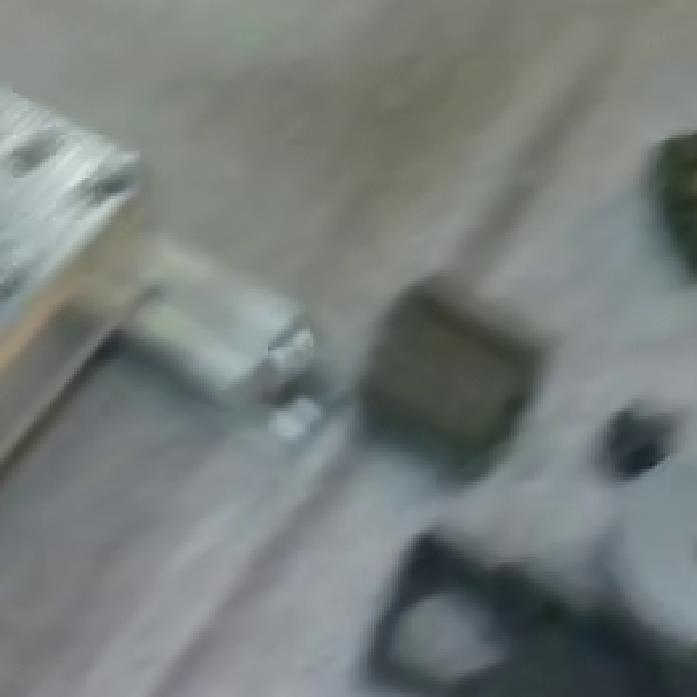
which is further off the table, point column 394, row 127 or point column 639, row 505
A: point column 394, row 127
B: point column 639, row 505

B

